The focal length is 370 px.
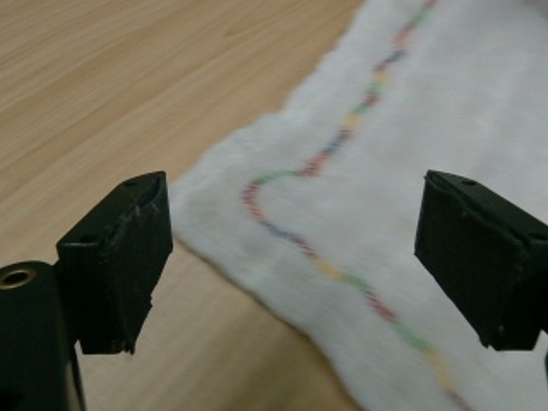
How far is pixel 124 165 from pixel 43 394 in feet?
0.451

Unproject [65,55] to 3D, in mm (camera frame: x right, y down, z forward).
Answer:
(-116, -84, 205)

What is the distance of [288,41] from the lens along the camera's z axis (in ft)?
0.704

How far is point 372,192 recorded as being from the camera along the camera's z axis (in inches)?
6.52

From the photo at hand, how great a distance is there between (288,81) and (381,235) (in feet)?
0.319

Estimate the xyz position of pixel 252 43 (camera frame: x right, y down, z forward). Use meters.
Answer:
(-0.012, -0.093, 0.213)

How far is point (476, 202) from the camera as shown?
0.085m

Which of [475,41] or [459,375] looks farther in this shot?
[475,41]

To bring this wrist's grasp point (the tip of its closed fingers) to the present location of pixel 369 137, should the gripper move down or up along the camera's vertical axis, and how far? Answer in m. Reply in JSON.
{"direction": "up", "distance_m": 0.028}

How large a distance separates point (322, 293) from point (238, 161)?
7.1cm

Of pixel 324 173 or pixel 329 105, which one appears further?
pixel 329 105

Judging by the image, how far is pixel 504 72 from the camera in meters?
0.206

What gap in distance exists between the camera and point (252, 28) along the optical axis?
0.721 feet

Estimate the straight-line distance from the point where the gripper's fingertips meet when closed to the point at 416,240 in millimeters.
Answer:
41

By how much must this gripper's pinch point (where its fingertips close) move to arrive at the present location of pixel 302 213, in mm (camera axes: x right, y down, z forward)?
(8, 8, 52)

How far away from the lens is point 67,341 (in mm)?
55

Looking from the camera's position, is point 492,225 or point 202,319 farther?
point 202,319

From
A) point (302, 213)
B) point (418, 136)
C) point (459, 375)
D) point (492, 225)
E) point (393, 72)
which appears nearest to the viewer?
point (492, 225)

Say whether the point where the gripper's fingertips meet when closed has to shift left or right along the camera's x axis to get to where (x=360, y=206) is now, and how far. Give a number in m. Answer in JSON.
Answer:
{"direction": "right", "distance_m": 0.034}

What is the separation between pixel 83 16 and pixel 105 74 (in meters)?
0.056

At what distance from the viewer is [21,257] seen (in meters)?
0.147

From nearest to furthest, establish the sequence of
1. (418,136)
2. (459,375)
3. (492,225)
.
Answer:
1. (492,225)
2. (459,375)
3. (418,136)

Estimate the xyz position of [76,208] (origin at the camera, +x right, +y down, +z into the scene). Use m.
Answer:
(-0.085, 0.001, 0.158)

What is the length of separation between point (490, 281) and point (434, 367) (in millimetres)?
66

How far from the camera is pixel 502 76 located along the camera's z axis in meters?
0.205

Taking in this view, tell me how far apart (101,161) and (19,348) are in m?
0.132

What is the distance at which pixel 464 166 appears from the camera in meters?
0.172
